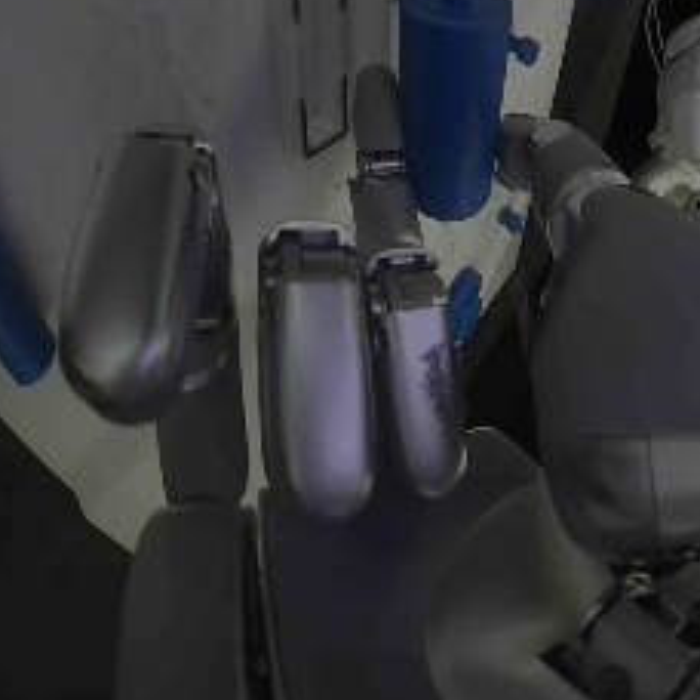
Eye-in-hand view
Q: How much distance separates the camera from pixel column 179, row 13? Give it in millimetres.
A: 89 mm
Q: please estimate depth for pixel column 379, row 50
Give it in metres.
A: 0.12 m
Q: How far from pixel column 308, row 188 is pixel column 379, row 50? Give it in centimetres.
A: 5 cm
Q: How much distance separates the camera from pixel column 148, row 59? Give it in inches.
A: 4 in
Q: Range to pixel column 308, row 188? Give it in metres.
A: 0.15 m
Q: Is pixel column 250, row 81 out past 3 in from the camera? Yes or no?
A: Yes
